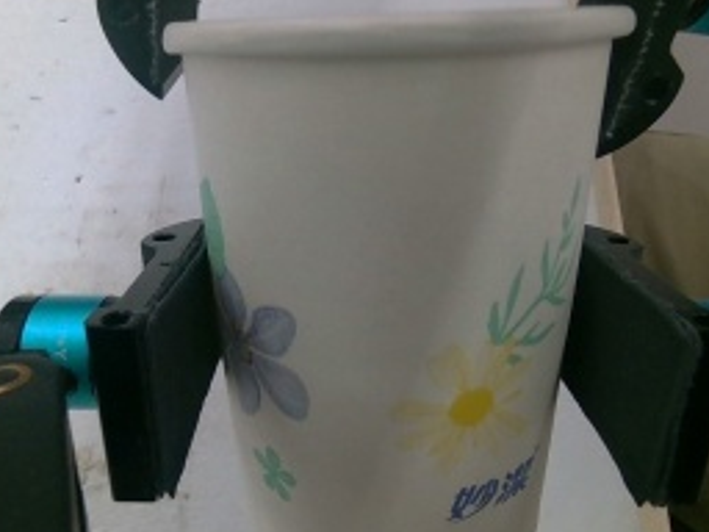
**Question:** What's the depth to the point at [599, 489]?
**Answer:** It's 19.4 centimeters away.

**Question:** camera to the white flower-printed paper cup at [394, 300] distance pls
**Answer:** Roughly 6.4 centimeters.

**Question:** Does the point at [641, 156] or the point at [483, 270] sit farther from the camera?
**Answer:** The point at [641, 156] lies farther out.

